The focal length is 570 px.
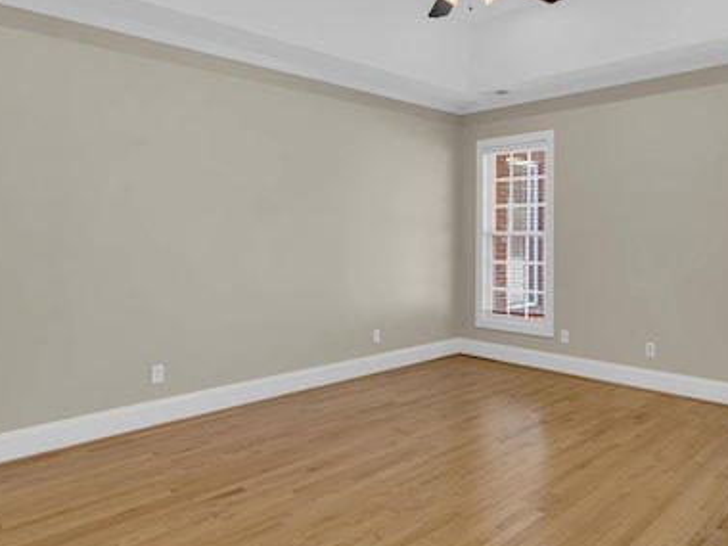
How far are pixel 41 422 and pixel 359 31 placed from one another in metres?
3.70

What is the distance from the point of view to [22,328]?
12.4ft

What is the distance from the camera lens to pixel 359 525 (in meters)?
2.83

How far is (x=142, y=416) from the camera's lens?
4298mm

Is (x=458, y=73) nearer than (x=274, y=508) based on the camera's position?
No

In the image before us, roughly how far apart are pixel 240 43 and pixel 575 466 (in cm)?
387

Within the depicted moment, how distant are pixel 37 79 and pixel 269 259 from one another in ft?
6.81

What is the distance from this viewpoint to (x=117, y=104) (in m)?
4.07

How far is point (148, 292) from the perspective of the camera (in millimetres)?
4303

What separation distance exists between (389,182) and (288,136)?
4.21 feet

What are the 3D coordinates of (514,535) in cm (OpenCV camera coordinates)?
(71, 121, 267)

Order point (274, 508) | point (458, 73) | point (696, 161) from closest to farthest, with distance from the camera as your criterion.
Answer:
point (274, 508)
point (696, 161)
point (458, 73)

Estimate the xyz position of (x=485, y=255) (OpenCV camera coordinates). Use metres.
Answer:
(1.43, -0.21, 6.45)

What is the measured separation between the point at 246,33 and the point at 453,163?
3.01 meters

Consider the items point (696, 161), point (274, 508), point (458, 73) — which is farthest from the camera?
point (458, 73)

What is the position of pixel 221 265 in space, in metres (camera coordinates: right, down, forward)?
(-1.12, -0.08, 4.66)

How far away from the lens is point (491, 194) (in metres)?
6.42

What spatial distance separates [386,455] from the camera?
3.70m

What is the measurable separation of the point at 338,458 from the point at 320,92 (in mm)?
3218

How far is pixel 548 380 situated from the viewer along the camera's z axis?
213 inches

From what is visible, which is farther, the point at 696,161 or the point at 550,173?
the point at 550,173

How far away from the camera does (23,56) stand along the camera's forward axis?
368cm

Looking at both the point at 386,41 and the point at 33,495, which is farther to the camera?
the point at 386,41
